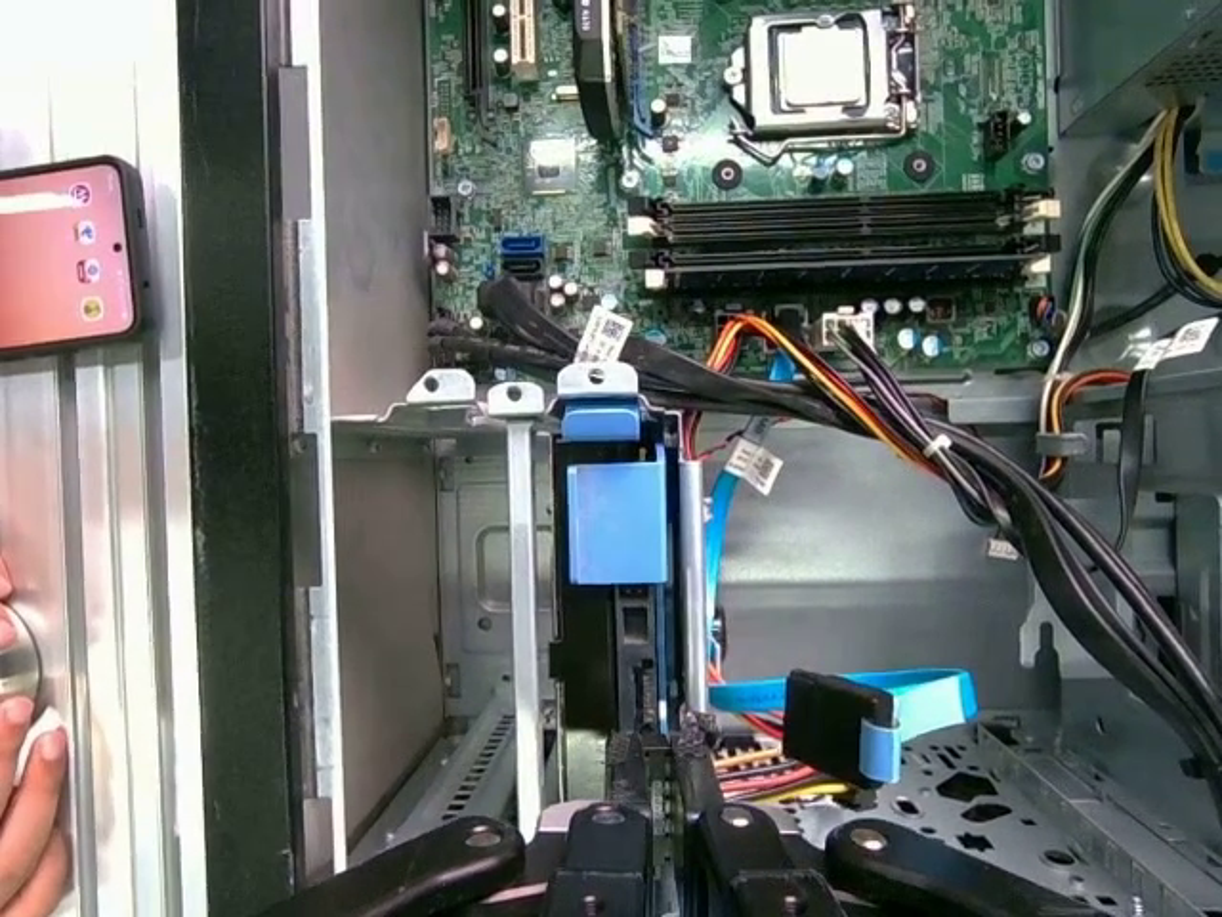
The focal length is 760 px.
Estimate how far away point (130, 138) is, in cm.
33.1
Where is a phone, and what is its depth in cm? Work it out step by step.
Position in the image: (73, 281)
Endpoints: (64, 163), (76, 344)
Apparent size = √((76 − 64)² + (344 − 163)²) = 181 px
Real size ≈ 7.7 cm
Depth = focal length × real size / apparent size = 760 × 7.7 / 181 = 32.3 cm
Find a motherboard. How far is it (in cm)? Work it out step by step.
Position in the image: (676, 163)
Endpoints: (432, 186), (1049, 186)
Apparent size = 1049 − 432 = 617 px
Real size ≈ 24.2 cm
Depth = focal length × real size / apparent size = 760 × 24.2 / 617 = 29.8 cm
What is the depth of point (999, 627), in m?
0.311
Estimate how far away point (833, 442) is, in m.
0.314
